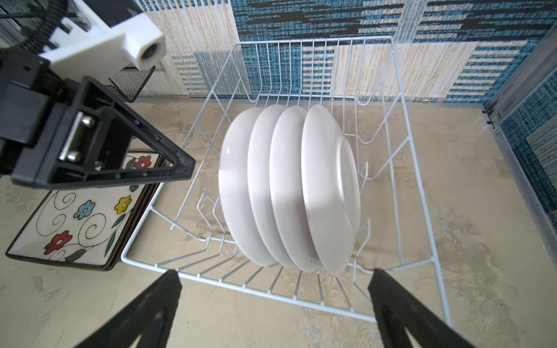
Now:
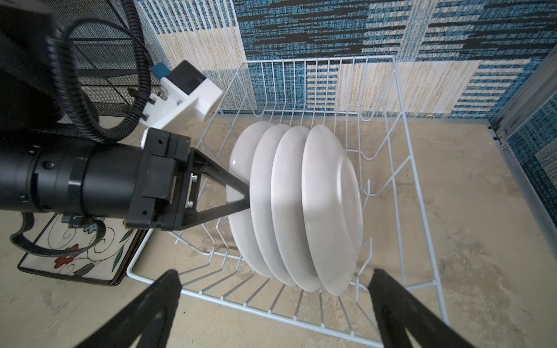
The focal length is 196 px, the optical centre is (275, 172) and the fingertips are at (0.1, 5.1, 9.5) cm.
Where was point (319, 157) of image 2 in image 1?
[318, 138]
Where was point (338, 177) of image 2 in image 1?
[338, 160]
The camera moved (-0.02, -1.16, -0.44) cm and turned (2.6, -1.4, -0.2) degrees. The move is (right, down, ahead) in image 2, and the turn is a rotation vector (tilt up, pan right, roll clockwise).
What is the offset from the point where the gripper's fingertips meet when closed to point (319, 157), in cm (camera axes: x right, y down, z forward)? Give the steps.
In image 1: (318, 138)
Lens distortion: small, but non-square pixels can throw off triangulation
Depth by eye: about 19.3 cm
Right of the camera = (x - centre x) * depth / focal length = (319 - 275) * 19.3 / 196 = 4.3 cm
Down from the camera = (y - centre y) * depth / focal length = (157 - 172) * 19.3 / 196 = -1.5 cm
From the fingertips = (right, down, depth) - fingertips = (4.3, -1.5, 19.3) - (0.1, 5.1, 9.5) = (4.2, -6.6, 9.8) cm
Would the fingertips close on that exact spot? no
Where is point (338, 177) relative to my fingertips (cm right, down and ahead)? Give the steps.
In image 1: (338, 160)
Lens distortion: small, but non-square pixels can throw off triangulation
Depth by eye: about 19.7 cm
Right of the camera = (x - centre x) * depth / focal length = (338 - 275) * 19.7 / 196 = 6.3 cm
Down from the camera = (y - centre y) * depth / focal length = (177 - 172) * 19.7 / 196 = 0.5 cm
From the fingertips = (right, down, depth) - fingertips = (6.3, 0.5, 19.7) - (0.1, 5.1, 9.5) = (6.2, -4.6, 10.2) cm
Would the fingertips close on that exact spot? no
